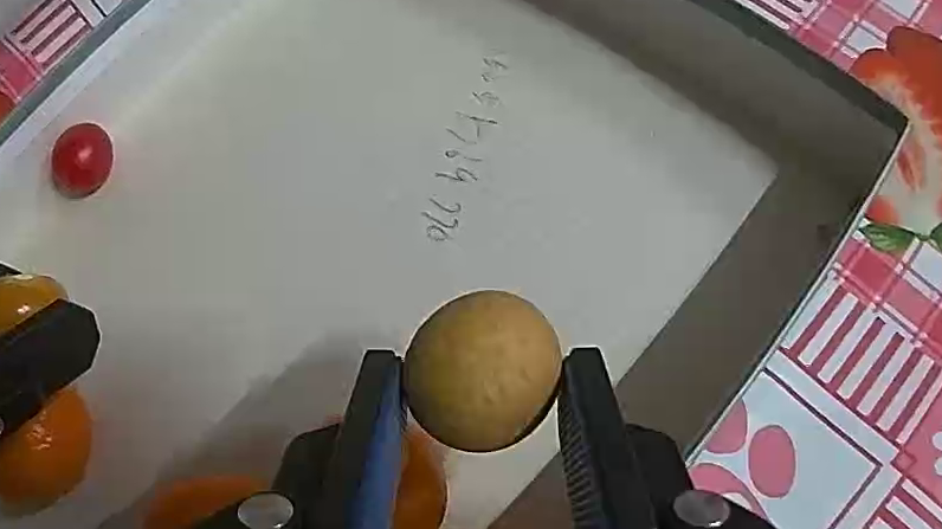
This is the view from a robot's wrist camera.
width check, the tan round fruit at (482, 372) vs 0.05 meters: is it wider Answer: no
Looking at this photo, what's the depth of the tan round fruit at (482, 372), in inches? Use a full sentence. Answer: The z-distance from the camera to the tan round fruit at (482, 372) is 4.5 inches.
